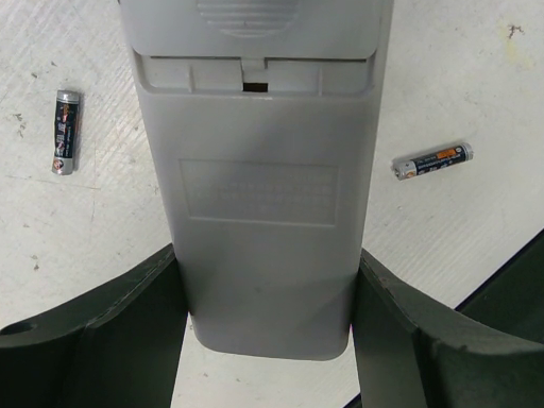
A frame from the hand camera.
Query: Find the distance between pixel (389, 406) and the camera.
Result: It's about 8.5 centimetres away.
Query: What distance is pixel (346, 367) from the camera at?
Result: That's 27.6 centimetres.
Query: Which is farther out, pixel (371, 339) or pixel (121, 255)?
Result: Pixel (121, 255), I'd say.
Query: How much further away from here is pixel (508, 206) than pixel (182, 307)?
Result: I'd say 11.4 centimetres.
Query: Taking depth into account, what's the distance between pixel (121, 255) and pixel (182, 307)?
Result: Roughly 12.6 centimetres.
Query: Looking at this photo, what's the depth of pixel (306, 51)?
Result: 8.0 centimetres, roughly.
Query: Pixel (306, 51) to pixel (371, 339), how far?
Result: About 7.0 centimetres.
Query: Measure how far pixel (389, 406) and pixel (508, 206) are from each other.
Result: roughly 20.3 centimetres
